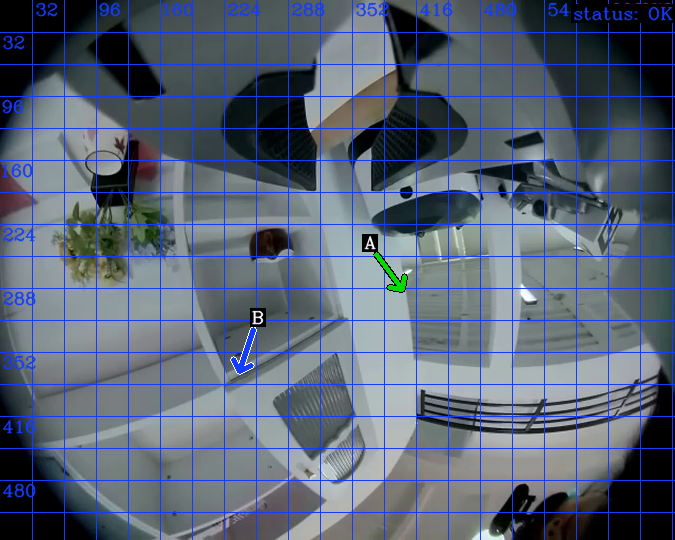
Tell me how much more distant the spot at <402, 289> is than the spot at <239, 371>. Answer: 118.0 centimetres
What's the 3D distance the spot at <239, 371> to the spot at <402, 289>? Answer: 139.7 centimetres
